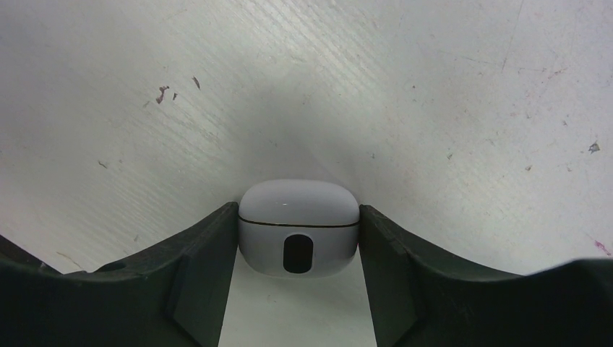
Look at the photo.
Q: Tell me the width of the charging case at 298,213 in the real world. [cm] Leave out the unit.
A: 5.1
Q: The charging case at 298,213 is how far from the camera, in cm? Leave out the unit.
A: 12.7
